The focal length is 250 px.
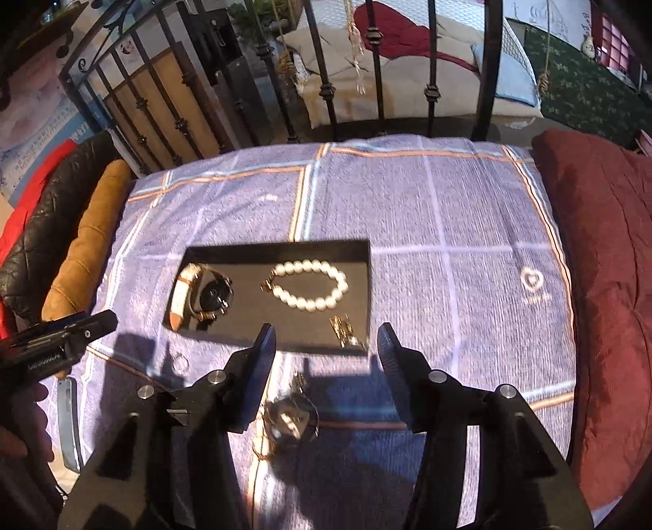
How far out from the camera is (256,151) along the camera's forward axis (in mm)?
394

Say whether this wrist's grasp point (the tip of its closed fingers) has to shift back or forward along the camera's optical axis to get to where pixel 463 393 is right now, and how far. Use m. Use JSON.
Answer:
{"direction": "back", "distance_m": 0.064}

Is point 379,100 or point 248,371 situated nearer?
point 248,371

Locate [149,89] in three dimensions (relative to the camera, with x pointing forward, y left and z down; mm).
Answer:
(460, 512, -507)

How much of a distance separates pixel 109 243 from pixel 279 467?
47.6 cm

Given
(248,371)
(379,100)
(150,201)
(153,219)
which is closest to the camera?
(248,371)

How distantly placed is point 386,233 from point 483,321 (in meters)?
0.135

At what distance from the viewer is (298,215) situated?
0.296m

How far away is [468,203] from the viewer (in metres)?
0.257

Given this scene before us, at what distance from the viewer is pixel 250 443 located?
0.172m

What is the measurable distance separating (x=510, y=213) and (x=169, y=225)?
1.549 feet

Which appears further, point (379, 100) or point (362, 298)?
point (379, 100)

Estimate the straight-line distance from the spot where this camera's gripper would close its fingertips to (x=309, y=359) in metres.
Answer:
0.096

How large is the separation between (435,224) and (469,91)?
93.3cm

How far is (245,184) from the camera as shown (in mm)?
339

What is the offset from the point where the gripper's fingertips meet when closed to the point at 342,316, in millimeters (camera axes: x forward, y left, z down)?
(95, -15, 12)

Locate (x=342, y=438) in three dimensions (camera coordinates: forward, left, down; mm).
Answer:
(166, -14, 141)

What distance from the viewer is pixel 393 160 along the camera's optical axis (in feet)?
1.022

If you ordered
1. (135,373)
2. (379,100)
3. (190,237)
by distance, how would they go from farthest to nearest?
(379,100) → (190,237) → (135,373)

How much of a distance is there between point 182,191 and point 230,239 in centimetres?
17.2

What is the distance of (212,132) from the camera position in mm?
608

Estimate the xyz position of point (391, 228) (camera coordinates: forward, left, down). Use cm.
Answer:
(26.1, -7.1, -3.7)

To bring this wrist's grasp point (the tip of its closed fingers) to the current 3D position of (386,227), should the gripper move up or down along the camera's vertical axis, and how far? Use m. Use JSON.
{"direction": "up", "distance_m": 0.075}

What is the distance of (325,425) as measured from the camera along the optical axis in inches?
6.91

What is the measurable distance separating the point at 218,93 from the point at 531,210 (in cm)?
107.7

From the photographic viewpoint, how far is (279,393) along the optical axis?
198mm

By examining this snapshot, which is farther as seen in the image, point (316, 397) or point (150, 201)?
point (150, 201)
